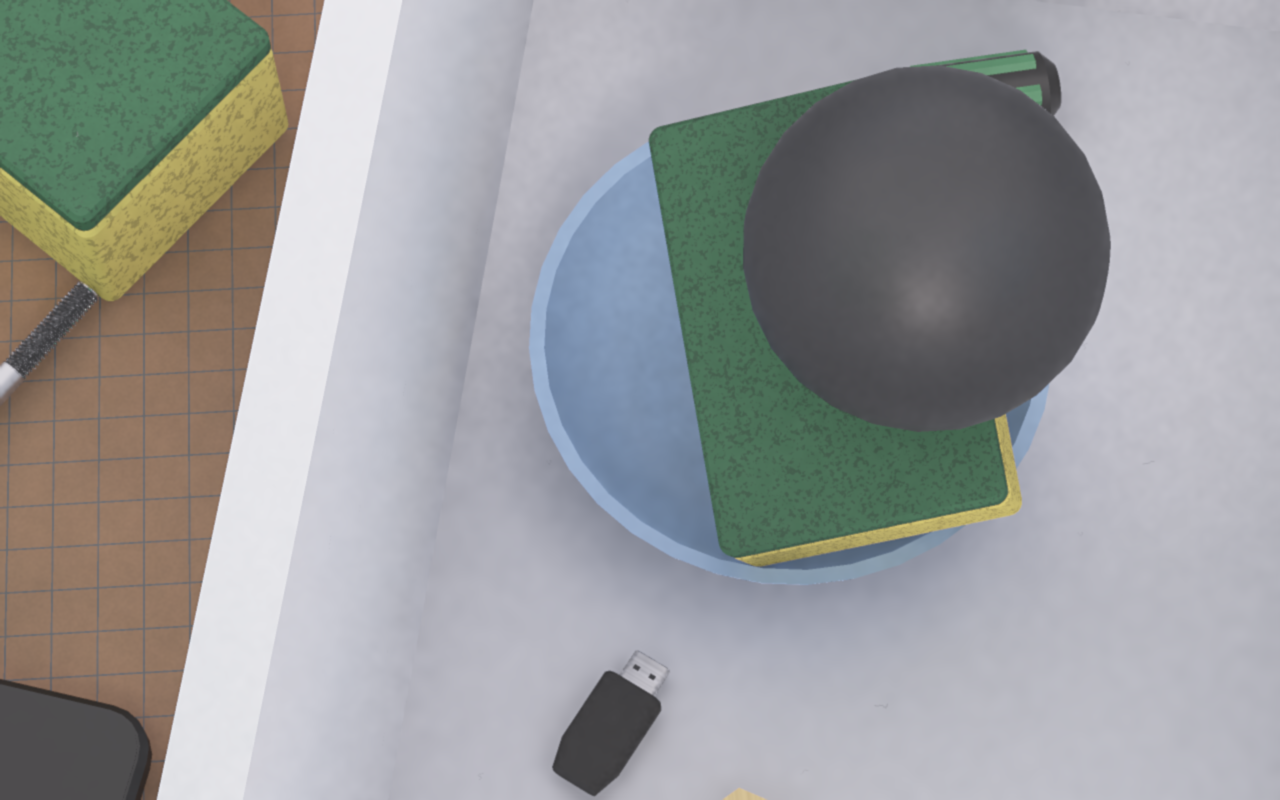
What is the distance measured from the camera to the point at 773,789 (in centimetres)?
63.7

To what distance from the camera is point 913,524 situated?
61.1cm

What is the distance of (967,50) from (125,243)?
0.185 metres

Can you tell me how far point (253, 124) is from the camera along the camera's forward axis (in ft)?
2.228

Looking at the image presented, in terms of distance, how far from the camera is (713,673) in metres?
0.646

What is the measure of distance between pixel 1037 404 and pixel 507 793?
13.0 cm

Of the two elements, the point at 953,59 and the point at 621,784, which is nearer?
the point at 621,784

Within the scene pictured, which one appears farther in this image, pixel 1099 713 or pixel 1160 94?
pixel 1160 94

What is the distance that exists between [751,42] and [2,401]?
177 millimetres

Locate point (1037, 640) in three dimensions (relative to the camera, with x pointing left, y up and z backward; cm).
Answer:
(-8.0, -4.8, -64.9)

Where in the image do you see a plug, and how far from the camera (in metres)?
(610, 724), 0.634 metres

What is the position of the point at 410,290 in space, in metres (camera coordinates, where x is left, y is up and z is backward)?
(0.040, 0.019, -0.570)

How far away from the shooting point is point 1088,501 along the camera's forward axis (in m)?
0.660

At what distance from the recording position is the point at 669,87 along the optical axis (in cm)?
69.7

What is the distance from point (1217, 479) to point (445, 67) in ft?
0.625

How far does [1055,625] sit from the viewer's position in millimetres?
650

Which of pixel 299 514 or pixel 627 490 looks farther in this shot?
pixel 627 490

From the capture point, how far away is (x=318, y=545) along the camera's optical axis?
504mm
